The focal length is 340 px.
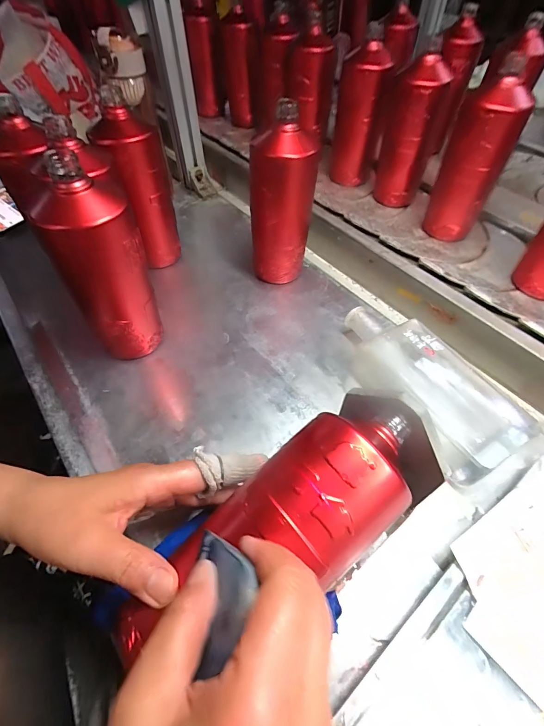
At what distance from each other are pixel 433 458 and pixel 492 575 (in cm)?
13.9

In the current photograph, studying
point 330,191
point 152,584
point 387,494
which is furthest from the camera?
point 330,191

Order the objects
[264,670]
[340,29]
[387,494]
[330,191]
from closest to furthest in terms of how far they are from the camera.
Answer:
1. [264,670]
2. [387,494]
3. [330,191]
4. [340,29]

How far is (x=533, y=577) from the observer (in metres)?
0.299

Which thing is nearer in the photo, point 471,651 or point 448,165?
point 471,651

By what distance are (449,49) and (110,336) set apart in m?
0.865

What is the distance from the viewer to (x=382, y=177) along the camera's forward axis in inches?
25.73

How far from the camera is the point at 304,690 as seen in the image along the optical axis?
118mm

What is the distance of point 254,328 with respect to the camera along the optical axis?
480 mm

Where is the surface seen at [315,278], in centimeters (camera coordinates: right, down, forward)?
(7.0, -13.4, 54.5)

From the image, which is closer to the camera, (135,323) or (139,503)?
(139,503)

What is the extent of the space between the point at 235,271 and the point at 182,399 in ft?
0.816

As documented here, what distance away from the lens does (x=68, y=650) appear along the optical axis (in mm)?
270

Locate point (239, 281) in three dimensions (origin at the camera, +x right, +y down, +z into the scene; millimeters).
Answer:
(-51, -128, 538)

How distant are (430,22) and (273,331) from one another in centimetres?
118.5

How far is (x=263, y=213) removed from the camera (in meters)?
0.464

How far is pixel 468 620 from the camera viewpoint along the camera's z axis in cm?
27.3

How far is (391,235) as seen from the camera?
0.590 m

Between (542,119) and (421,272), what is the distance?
1031 mm

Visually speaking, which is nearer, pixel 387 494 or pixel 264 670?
pixel 264 670

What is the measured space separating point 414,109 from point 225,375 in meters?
0.532

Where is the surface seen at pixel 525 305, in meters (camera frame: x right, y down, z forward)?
(0.356, -0.081, 0.481)

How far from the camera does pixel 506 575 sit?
0.299 metres
